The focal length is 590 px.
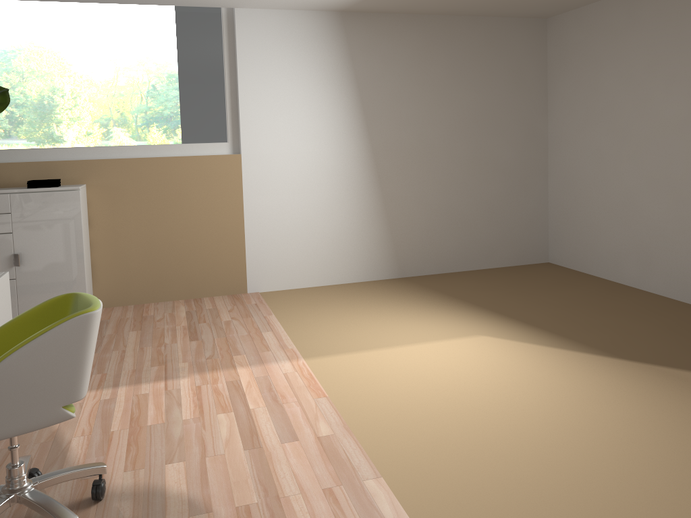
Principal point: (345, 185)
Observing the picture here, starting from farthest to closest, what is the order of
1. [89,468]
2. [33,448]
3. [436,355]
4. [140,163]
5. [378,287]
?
[378,287] → [140,163] → [436,355] → [33,448] → [89,468]

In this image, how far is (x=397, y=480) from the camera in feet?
7.93

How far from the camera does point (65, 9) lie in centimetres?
507

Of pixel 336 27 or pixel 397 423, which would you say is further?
pixel 336 27

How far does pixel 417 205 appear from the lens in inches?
237

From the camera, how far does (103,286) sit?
17.0 ft

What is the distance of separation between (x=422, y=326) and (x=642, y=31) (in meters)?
3.16

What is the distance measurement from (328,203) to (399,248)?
882 millimetres

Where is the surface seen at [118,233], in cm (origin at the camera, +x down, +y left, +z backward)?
(42, 199, -520)

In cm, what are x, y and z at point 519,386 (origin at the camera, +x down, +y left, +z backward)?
(111, -96, -330)

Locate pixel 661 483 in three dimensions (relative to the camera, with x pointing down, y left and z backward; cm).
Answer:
(117, -125, -234)

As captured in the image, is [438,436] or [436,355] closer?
[438,436]

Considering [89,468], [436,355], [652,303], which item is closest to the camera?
[89,468]

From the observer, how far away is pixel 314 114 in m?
5.65

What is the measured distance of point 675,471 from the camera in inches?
95.2

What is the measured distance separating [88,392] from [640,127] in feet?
15.5

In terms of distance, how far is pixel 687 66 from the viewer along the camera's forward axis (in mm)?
4683

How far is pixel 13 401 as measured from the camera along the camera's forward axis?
201 cm

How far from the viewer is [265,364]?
3740mm

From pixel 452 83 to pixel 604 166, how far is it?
1673mm

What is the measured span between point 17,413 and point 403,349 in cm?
247

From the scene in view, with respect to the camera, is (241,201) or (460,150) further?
(460,150)

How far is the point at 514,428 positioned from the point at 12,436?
6.93ft
